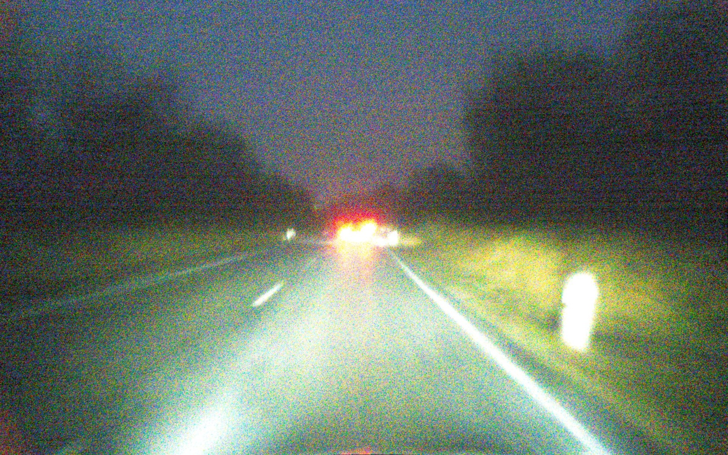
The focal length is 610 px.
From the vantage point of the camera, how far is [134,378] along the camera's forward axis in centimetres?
619

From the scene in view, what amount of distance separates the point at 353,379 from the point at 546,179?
18531 millimetres

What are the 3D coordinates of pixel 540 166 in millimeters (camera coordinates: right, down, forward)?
(6595, -2122, 23691)

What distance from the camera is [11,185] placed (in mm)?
23462

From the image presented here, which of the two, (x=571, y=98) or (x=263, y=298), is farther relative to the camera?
(x=571, y=98)

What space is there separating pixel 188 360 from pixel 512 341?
4270 millimetres

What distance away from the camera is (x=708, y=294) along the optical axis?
1059 centimetres

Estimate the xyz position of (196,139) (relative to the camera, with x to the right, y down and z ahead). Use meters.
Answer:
(-13.06, -6.03, 46.09)

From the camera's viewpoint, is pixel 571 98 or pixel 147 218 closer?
pixel 571 98

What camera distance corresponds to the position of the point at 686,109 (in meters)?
12.1

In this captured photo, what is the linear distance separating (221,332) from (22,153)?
78.5 ft

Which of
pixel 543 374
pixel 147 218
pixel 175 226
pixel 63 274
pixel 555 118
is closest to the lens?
pixel 543 374

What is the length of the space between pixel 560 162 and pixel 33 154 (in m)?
23.0

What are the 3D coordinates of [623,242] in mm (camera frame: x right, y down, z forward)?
(6663, 463, 16073)

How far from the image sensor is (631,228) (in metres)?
16.5

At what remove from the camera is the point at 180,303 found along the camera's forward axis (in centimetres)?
1169

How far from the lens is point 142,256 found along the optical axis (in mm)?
26566

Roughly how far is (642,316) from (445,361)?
5851 millimetres

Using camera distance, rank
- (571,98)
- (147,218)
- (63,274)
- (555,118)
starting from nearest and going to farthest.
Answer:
(63,274), (571,98), (555,118), (147,218)

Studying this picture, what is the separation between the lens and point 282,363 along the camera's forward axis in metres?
6.72

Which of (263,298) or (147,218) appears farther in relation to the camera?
(147,218)

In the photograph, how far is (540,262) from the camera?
1879cm

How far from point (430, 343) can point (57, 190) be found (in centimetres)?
2395
